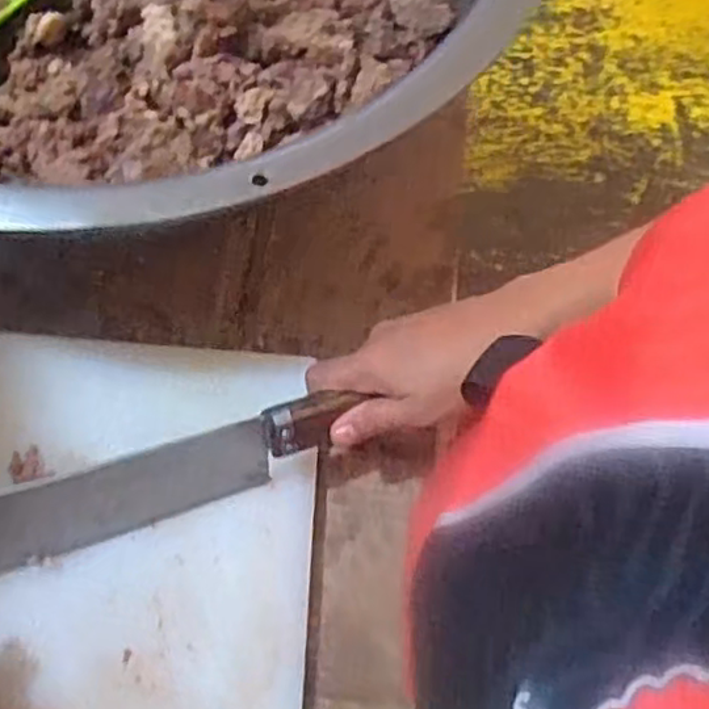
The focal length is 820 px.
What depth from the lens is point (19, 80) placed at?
591 mm

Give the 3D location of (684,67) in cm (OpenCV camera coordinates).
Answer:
(66.0, -58.1, 173.3)

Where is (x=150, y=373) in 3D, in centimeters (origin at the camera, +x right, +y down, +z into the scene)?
(-14.0, 1.3, 54.6)

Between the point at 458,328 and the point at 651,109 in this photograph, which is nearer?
the point at 458,328

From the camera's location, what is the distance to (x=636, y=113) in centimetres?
169.3

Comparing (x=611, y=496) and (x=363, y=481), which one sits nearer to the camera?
(x=611, y=496)

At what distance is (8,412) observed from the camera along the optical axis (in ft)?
1.740

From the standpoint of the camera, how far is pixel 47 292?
1.821ft

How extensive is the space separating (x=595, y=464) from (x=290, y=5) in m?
0.439

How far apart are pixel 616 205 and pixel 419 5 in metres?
1.125

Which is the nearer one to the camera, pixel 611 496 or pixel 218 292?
pixel 611 496

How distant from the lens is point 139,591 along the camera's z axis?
1.640ft

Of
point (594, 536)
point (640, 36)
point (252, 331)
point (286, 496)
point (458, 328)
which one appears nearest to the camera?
point (594, 536)

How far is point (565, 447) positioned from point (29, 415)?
382 mm

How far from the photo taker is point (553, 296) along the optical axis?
44.5 centimetres

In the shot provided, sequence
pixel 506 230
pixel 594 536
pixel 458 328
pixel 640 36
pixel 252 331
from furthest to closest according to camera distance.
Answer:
1. pixel 640 36
2. pixel 506 230
3. pixel 252 331
4. pixel 458 328
5. pixel 594 536

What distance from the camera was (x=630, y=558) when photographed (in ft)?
0.751

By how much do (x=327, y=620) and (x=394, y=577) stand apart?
0.167 ft

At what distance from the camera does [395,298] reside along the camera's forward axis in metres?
0.600

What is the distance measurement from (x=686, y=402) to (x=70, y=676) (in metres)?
0.393

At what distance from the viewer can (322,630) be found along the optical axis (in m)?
0.517

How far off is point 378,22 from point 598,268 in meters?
0.258

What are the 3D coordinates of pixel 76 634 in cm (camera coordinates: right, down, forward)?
(-17.0, 17.1, 48.4)
